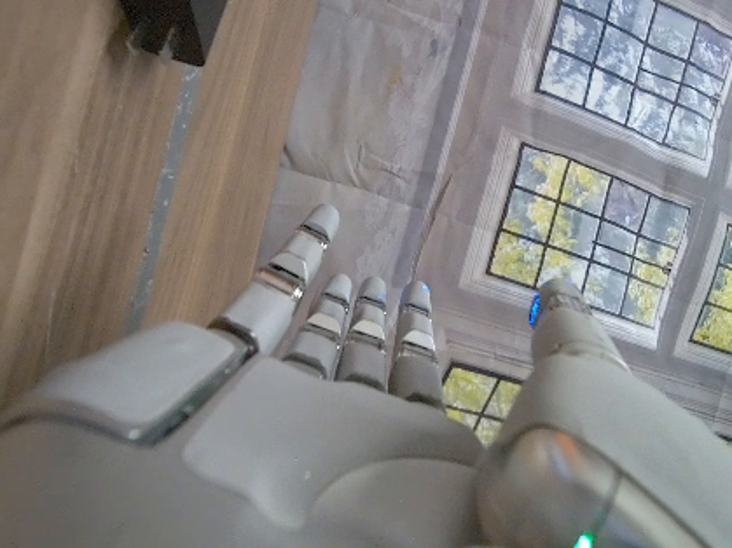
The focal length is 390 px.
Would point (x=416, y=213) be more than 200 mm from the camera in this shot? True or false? True.
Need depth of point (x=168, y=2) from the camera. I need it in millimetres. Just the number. 163
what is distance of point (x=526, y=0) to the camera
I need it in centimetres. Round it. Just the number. 51
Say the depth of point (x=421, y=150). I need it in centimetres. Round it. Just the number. 50
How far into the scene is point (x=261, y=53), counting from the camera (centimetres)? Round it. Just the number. 35
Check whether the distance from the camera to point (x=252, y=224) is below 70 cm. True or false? True.
